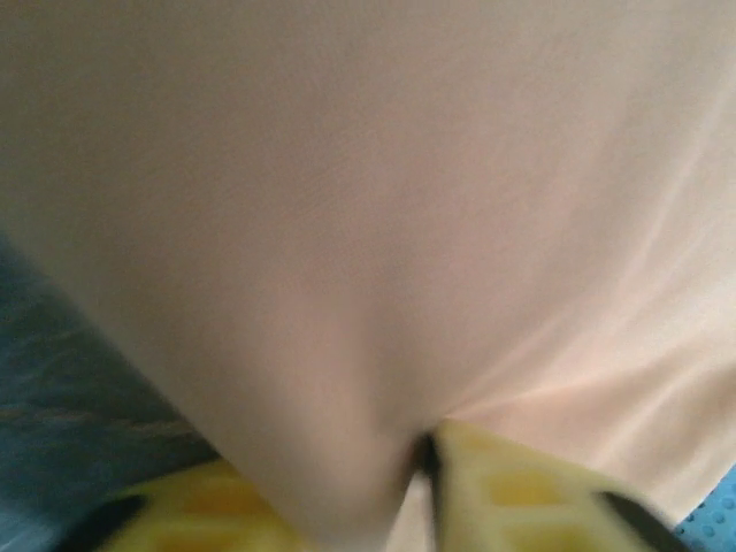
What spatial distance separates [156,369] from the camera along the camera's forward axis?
75mm

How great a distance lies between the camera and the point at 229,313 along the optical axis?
0.246ft

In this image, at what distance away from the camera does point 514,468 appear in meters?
0.073

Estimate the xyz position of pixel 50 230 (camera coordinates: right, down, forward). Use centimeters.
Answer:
(-4.3, -0.6, 6.2)

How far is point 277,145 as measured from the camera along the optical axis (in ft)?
0.231

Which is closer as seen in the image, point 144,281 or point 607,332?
point 144,281

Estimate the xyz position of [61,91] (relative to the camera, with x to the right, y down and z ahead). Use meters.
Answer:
(-0.038, -0.024, 0.057)

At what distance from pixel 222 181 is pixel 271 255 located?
1.4cm

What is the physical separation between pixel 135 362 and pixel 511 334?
0.264 ft

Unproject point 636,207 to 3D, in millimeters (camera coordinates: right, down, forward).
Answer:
(68, -17, 112)

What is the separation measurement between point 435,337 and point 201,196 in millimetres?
56

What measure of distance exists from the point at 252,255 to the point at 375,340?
0.102 feet

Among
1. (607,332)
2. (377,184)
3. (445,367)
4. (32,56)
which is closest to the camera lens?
(32,56)

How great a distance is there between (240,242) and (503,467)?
0.056 meters

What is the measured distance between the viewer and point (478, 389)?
11.0 cm

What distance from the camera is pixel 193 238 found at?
0.228 ft

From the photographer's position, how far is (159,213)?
66 millimetres

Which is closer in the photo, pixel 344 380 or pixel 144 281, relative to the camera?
pixel 144 281

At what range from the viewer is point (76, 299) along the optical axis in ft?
0.218

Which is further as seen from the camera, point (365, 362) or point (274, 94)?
point (365, 362)

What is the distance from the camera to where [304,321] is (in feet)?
0.268

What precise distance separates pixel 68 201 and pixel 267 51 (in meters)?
0.035

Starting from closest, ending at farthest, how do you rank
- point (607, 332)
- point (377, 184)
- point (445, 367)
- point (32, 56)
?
point (32, 56) < point (377, 184) < point (445, 367) < point (607, 332)
